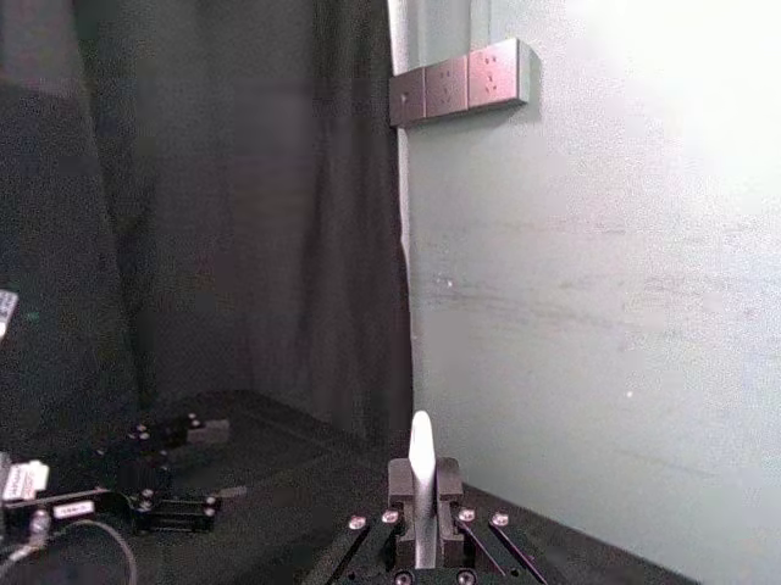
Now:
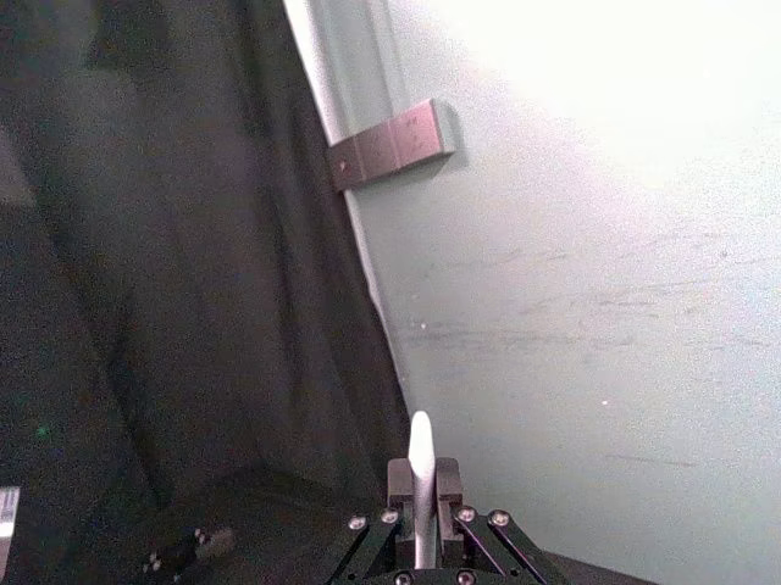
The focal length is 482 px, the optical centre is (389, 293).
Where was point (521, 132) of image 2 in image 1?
[608, 90]
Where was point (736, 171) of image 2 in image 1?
out of view
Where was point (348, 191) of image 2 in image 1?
[401, 129]
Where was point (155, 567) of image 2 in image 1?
[143, 436]
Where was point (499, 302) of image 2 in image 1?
[539, 271]
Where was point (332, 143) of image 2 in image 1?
[398, 72]
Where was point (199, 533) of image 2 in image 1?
[193, 416]
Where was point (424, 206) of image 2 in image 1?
[480, 156]
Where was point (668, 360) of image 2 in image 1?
[712, 360]
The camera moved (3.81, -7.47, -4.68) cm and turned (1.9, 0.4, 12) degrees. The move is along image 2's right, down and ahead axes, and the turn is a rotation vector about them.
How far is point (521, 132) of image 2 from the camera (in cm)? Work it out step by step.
Match in image 1: (608, 90)
Lens distortion: small
With the camera's turn undone = (608, 90) rotated by (-1.9, -0.4, -12) degrees = (556, 69)
Disparity in y = 69 - 132 = -63 px
Pixels from centre = 69 - 293 = -224 px
Depth = (focal length × move down - pixels from centre × move ahead) / disparity = (482 × (-7.47) - (-224) × (-4.68)) / (-63) = (-3600.54 - 1048.32) / (-63) = -4648.86 / (-63) = 73.8 cm
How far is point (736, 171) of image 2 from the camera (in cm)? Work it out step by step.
Match in image 1: out of view, so can't triangulate
Depth ≈ 57.4 cm
